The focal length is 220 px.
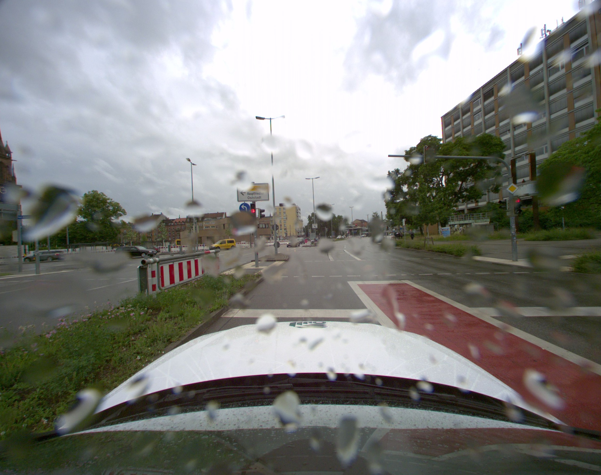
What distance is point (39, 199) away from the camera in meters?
68.2

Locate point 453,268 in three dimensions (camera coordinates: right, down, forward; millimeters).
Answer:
(6591, 1406, 9940)

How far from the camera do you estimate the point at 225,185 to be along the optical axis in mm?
11731

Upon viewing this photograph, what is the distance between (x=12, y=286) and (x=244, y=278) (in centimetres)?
927

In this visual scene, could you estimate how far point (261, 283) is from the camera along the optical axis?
25.4 feet

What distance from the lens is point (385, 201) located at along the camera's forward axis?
55.2 meters

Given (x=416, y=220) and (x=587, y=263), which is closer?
(x=587, y=263)

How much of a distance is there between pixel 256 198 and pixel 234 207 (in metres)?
1.26

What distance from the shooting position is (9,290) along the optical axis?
7.96 m

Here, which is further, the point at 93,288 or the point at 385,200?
the point at 385,200

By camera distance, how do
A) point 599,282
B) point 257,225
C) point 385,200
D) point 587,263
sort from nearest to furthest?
point 599,282
point 587,263
point 385,200
point 257,225

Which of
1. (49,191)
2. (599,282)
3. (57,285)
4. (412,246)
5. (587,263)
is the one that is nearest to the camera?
(599,282)

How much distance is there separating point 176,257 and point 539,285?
9.93 metres

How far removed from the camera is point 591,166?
1058cm

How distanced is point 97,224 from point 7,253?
40.4m

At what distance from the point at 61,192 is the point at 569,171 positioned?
107108 mm

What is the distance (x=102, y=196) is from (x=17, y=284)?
88.0 metres

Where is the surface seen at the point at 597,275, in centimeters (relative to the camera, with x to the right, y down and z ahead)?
(951, 126, 730)

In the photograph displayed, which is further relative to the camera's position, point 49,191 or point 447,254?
point 49,191

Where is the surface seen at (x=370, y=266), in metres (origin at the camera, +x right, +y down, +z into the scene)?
(3.37, 1.51, 11.44)

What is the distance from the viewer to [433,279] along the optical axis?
762cm

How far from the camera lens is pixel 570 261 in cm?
816

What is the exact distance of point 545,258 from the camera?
11.1m
